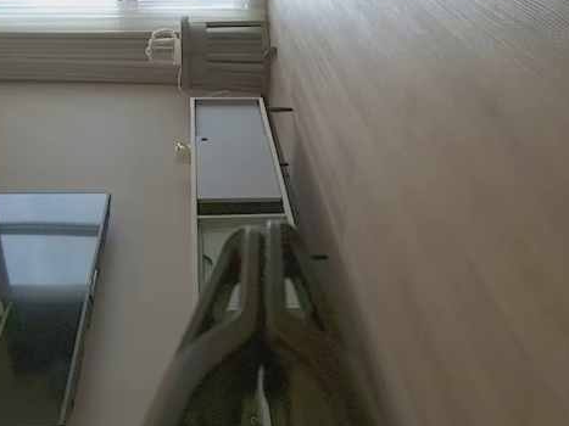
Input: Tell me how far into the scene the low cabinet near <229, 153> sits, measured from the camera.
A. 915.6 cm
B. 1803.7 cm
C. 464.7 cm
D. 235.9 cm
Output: D
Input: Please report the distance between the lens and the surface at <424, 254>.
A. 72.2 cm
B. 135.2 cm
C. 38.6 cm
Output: B
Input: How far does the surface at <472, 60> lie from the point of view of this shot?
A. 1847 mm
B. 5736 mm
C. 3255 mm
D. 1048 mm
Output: D
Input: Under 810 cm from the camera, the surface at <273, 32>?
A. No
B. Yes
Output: B
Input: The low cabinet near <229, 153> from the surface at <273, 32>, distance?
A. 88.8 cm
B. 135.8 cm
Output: B
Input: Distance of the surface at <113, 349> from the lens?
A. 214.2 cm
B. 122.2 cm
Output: A
